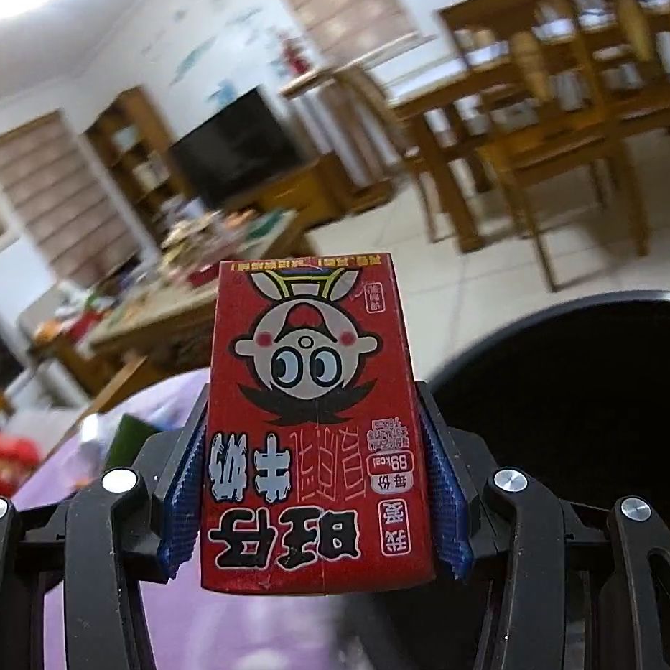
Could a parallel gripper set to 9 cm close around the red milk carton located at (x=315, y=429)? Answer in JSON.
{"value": true}

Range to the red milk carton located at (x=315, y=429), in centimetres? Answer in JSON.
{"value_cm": 9.9}

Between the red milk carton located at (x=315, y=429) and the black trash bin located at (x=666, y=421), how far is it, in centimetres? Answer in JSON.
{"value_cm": 32.0}

